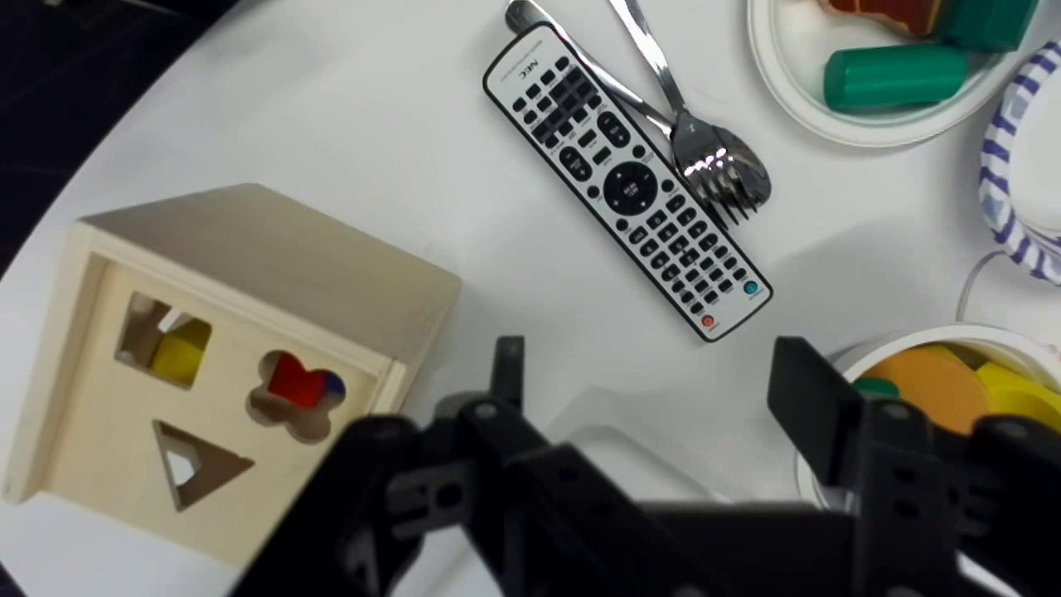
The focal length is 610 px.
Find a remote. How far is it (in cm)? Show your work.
Position in the image: (630, 186)
Endpoints: (508, 46), (746, 319)
Apparent size = sqrt((746 - 508)**2 + (319 - 46)**2) = 362 px
True size ~ 21.6 cm
Distance from the camera = focal length * true size / apparent size = 610 * 21.6 / 362 = 36.4 cm
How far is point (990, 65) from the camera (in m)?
0.34
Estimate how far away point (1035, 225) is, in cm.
36.0
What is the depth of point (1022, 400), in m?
0.36
